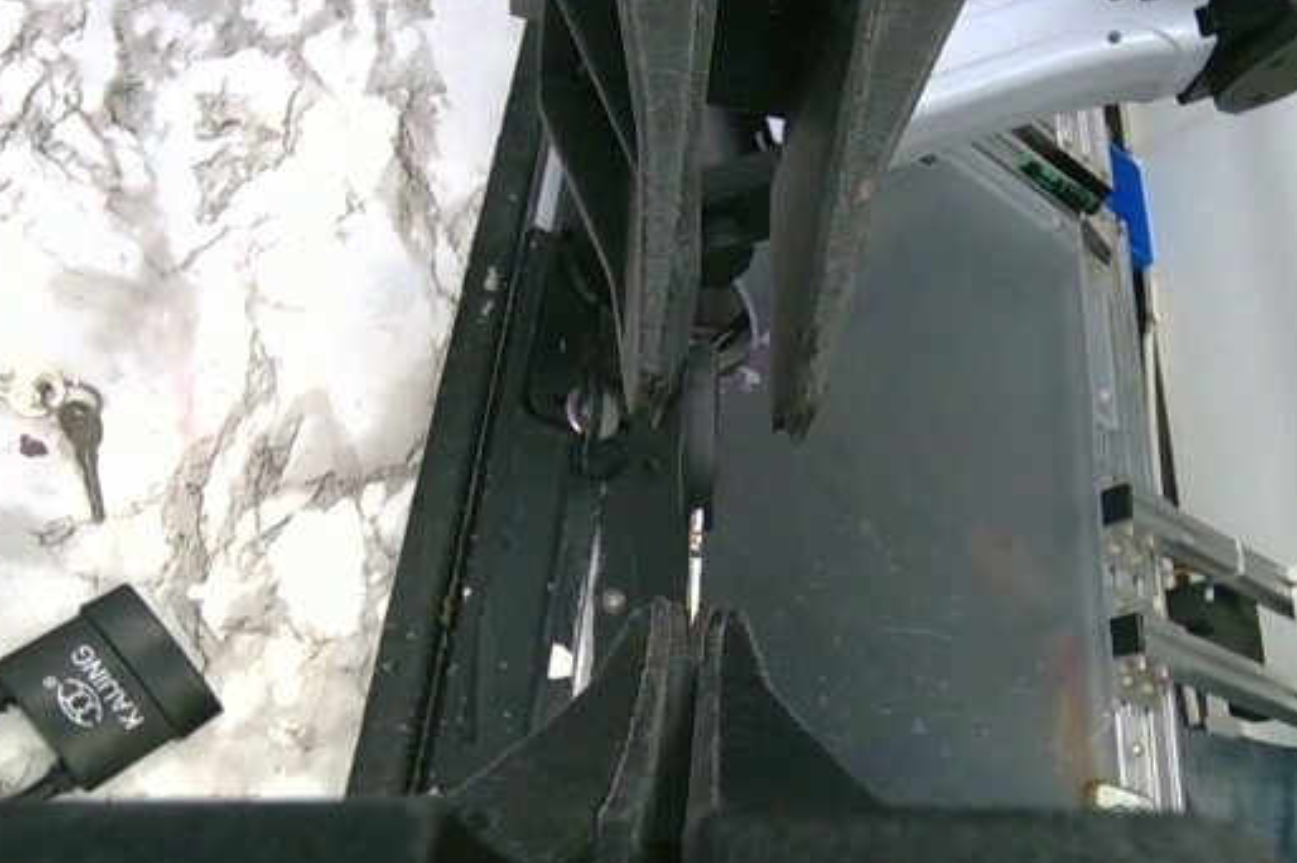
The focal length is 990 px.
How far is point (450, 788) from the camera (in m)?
0.418
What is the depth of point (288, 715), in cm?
38.6
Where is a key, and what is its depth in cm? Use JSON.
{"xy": [82, 417], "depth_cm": 36.9}
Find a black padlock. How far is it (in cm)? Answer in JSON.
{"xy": [109, 690], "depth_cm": 32.8}
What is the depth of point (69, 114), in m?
0.398
